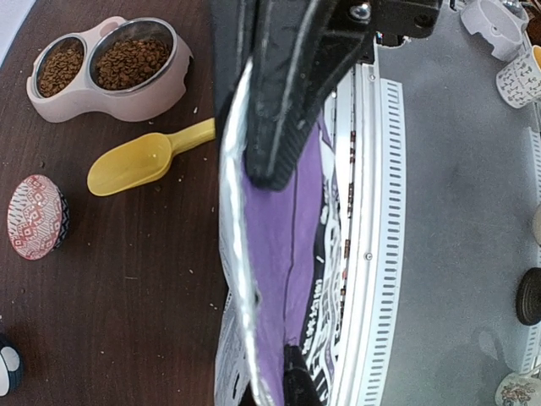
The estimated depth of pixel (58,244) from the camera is 305 millimeters.
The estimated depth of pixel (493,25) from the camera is 401 millimeters.
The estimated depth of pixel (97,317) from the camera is 333 millimeters.
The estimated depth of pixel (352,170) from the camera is 383 millimeters.
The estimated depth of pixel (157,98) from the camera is 345 millimeters.
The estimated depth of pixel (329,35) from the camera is 80 millimeters.
